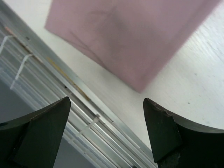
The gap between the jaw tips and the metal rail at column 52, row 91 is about 15 cm.
